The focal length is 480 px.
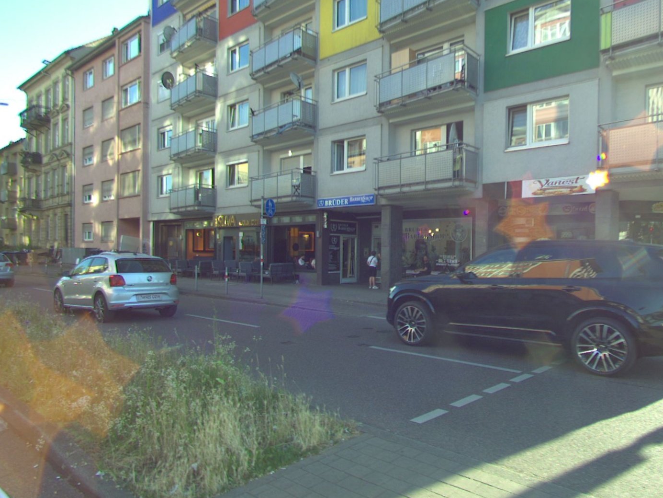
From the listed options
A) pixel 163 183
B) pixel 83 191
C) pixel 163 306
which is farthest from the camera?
pixel 83 191

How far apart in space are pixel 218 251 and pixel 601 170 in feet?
60.5

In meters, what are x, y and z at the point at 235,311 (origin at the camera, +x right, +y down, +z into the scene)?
(-2.62, 1.67, 13.36)

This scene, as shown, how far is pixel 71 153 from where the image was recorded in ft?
131

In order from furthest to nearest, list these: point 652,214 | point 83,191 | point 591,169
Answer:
point 83,191 > point 652,214 > point 591,169

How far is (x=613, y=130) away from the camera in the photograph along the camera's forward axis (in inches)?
447

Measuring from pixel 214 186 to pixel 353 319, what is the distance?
66.7ft

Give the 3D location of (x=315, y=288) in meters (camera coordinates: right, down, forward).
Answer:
(-0.60, 1.52, 19.09)

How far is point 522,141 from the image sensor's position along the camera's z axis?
1382 cm

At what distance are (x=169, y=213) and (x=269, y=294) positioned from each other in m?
12.6

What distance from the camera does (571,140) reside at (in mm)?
12689

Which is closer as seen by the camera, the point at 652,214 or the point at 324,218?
the point at 652,214

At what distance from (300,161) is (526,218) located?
9988mm

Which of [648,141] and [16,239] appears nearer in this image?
[648,141]

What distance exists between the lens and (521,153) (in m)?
13.7

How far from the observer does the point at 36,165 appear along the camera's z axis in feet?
150

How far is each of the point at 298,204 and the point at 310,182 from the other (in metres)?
0.99

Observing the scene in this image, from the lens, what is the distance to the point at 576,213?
50.6 feet

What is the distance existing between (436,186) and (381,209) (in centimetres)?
498

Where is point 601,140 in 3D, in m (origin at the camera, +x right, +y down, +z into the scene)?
(6.92, -2.70, 11.83)

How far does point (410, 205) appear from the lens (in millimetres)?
17616

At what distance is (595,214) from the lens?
1224cm

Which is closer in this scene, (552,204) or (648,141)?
(648,141)
